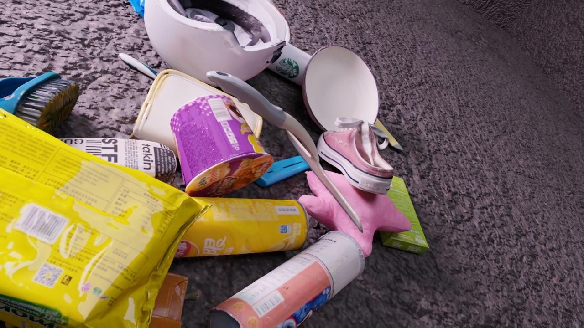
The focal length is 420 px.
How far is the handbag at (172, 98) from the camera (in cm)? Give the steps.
Endpoints: (148, 92), (259, 137)
Actual span ≈ 16.8 cm
Span in pixels = √((259 - 148)² + (137 - 92)²) = 120 px
Depth = focal length × actual span / span in pixels = 420 × 16.8 / 120 = 58.8 cm
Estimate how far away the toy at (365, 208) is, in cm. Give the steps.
Endpoints: (310, 171), (392, 232)
Actual span ≈ 16.0 cm
Span in pixels = √((392 - 310)² + (232 - 171)²) = 102 px
Depth = focal length × actual span / span in pixels = 420 × 16.0 / 102 = 65.9 cm
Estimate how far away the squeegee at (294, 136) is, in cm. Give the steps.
Endpoints: (208, 72), (362, 226)
Actual span ≈ 28.3 cm
Span in pixels = √((362 - 208)² + (226 - 72)²) = 218 px
Depth = focal length × actual span / span in pixels = 420 × 28.3 / 218 = 54.5 cm
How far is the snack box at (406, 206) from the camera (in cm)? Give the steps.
Endpoints: (393, 176), (422, 253)
Actual span ≈ 14.6 cm
Span in pixels = √((422 - 393)² + (253 - 176)²) = 82 px
Depth = focal length × actual span / span in pixels = 420 × 14.6 / 82 = 74.8 cm
